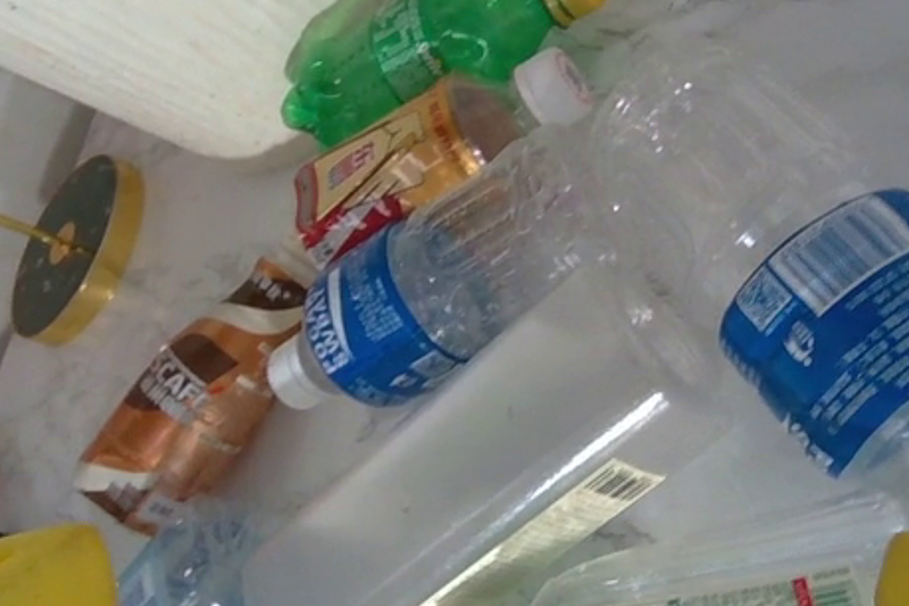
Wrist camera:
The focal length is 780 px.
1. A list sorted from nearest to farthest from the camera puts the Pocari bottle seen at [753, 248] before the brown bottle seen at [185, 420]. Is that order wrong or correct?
Correct.
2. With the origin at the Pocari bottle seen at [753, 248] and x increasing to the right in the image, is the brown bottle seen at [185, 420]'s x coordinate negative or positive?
Negative.
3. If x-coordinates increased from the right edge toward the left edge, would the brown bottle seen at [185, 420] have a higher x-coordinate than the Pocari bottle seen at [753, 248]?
Yes.
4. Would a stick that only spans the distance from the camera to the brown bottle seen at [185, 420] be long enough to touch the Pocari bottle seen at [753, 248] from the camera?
Yes.
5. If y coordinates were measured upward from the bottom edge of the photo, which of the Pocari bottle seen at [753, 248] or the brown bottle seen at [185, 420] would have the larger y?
The Pocari bottle.
